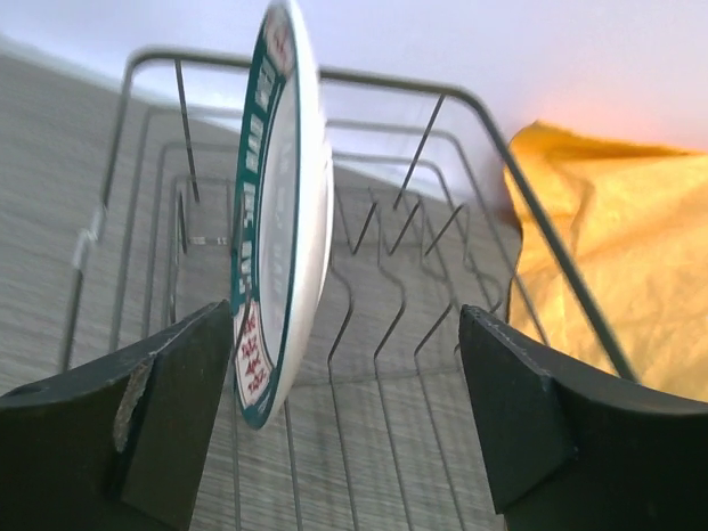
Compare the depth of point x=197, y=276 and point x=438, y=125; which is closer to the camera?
point x=197, y=276
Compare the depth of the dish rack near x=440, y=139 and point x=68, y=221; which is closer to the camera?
point x=68, y=221
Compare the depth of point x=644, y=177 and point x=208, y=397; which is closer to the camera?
point x=208, y=397
